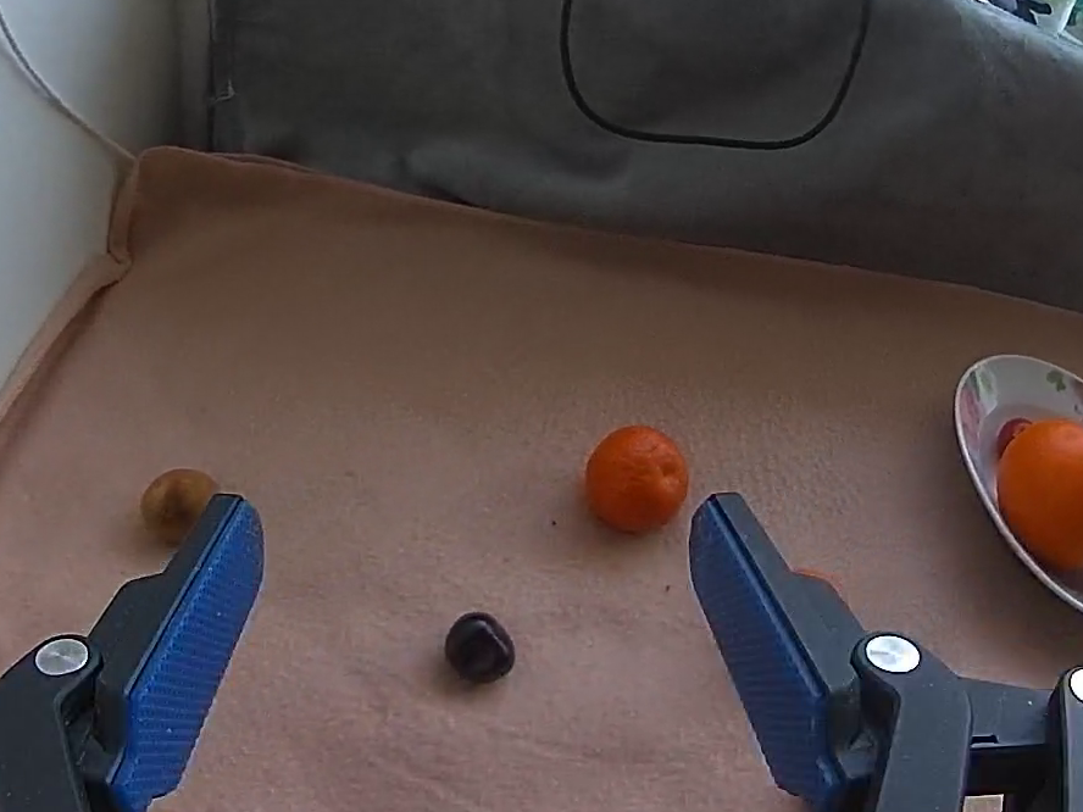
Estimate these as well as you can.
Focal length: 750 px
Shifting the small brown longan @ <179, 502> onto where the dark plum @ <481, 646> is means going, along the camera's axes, 10.5 centimetres to the right, 3.9 centimetres down and 2.1 centimetres back.
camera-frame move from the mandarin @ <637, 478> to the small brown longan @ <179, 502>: 16.3 centimetres to the left, 0.5 centimetres down and 2.9 centimetres back
